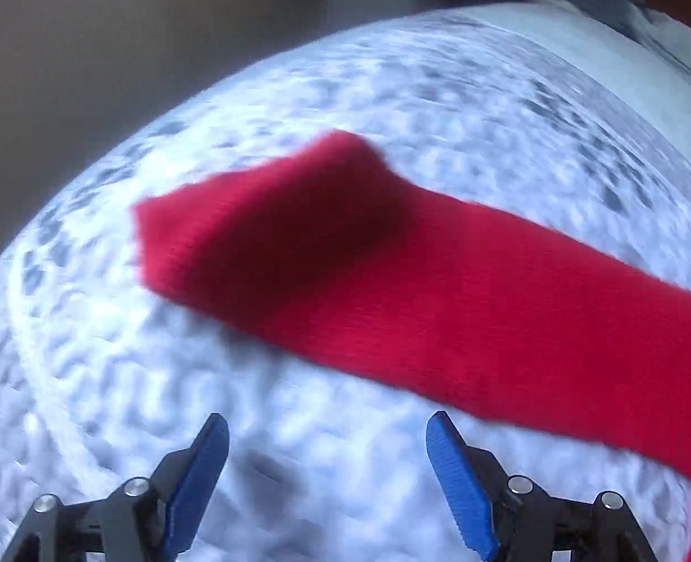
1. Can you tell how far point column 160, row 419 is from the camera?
About 11.4 cm from the camera.
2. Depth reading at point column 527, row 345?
Maybe 13.8 cm.
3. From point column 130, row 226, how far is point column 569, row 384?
The distance is about 23.5 cm.
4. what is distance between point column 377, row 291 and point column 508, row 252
Looks like 7.3 cm.
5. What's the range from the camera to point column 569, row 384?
12.9 cm or so.
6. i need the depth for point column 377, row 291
I'd estimate 14.5 cm.
